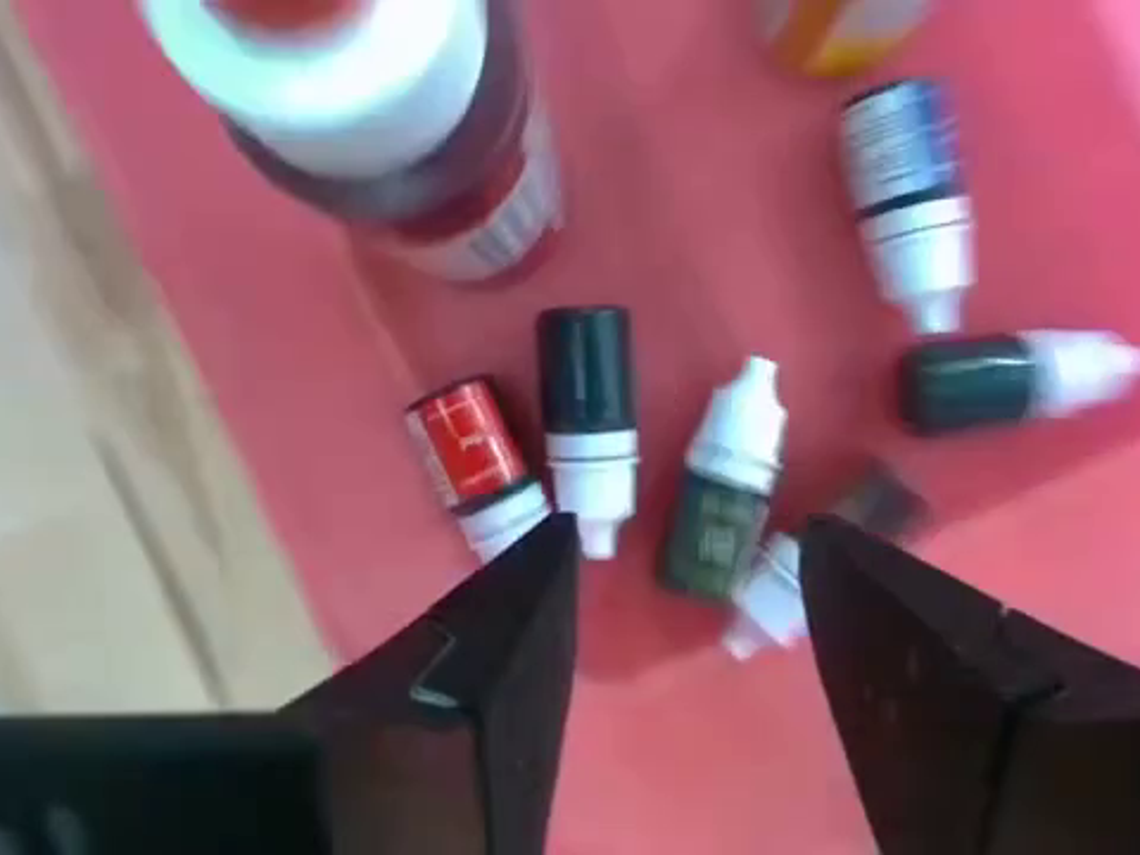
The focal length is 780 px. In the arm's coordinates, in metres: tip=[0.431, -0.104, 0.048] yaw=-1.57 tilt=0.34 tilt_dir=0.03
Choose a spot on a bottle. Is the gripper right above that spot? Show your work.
Bottle: pixel (739, 438)
Where the gripper would land: (689, 515)
Error right in the picture ≈ 0.010 m
Error up in the picture ≈ 0.015 m
Picture right, in the arm's axes = (cos(yaw), sin(yaw)) = (cos(-1.57), sin(-1.57)) = (0.001, -1.000)
Picture up, in the arm's axes = (-sin(yaw), cos(yaw)) = (1.000, 0.001)
Move = error right · picture right + error up · picture up = 0.010 · (0.001, -1.000) + 0.015 · (1.000, 0.001) = (0.015, -0.010) m
Target = tip + move = (0.431, -0.104) + (0.015, -0.010) = (0.446, -0.114) m
Distance to move = √(0.015² + (-0.010)²) = 0.018 m
Lined up (within 0.02 m)? 0.018 < 0.02, so yes
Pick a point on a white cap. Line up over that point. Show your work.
White cap: pixel (347, 96)
Where the gripper would land: (689, 515)
Error right in the picture ≈ -0.035 m
Error up in the picture ≈ 0.047 m
Picture right, in the arm's axes = (cos(yaw), sin(yaw)) = (cos(-1.57), sin(-1.57)) = (0.001, -1.000)
Picture up, in the arm's axes = (-sin(yaw), cos(yaw)) = (1.000, 0.001)
Move = error right · picture right + error up · picture up = -0.035 · (0.001, -1.000) + 0.047 · (1.000, 0.001) = (0.047, 0.035) m
Target = tip + move = (0.431, -0.104) + (0.047, 0.035) = (0.478, -0.069) m
Distance to move = √(0.047² + 0.035²) = 0.059 m
Already lined up (within 0.02 m)? 0.059 ≥ 0.02, so no
